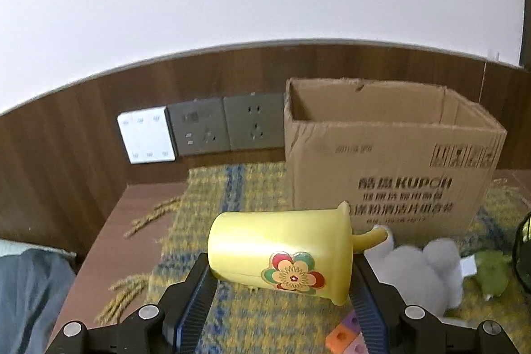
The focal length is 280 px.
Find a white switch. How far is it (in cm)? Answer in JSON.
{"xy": [145, 130], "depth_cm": 38.6}
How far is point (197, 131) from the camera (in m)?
0.398
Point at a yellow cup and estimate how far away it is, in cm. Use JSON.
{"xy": [300, 252], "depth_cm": 9.4}
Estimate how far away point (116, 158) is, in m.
0.429
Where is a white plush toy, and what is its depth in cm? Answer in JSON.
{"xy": [428, 276], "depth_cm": 20.7}
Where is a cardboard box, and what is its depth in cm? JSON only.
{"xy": [410, 154], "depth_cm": 23.6}
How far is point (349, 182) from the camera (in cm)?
25.9
